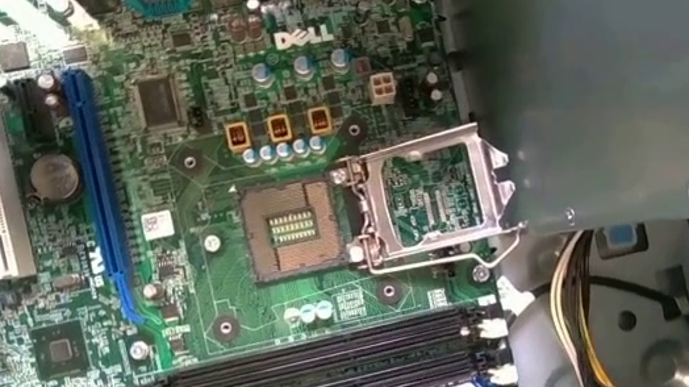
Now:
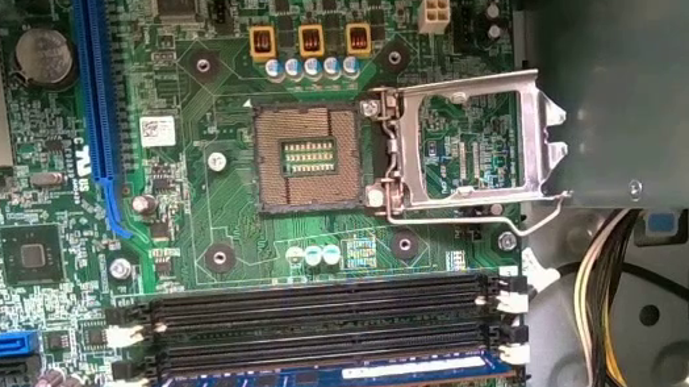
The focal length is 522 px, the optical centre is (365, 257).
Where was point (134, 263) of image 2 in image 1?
[151, 344]
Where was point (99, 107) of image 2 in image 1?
[105, 212]
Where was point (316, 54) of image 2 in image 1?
[285, 139]
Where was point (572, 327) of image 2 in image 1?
[557, 342]
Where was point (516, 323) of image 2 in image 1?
[502, 346]
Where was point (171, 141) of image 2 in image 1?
[170, 231]
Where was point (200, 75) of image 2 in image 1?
[188, 171]
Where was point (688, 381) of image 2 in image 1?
[677, 377]
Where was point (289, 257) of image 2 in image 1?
[288, 318]
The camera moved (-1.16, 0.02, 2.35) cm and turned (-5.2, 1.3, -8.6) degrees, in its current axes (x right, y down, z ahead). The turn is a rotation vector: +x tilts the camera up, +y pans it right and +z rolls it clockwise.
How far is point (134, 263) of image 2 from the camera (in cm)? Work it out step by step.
Match in image 1: (151, 344)
Lens distortion: small
Corrected for the turn = (151, 344) rotated by (5.2, -1.3, 8.6) degrees = (132, 263)
Parallax in x = 132 − 134 = -2 px, too small to triangulate
Depth ≈ 20.7 cm
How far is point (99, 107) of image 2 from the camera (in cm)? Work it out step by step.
Match in image 1: (105, 212)
Lens distortion: small
Corrected for the turn = (105, 212) rotated by (5.2, -1.3, 8.6) degrees = (99, 123)
Parallax in y = 123 − 107 = 16 px
Pixels from centre = 123 − 257 = -134 px
Depth = (focal length × move down − pixels from centre × move ahead) / parallax = (522 × 0.02 − (-134) × 2.35) / 16 = (10.44 − (-314.9)) / 16 = 325.34 / 16 = 20.3 cm
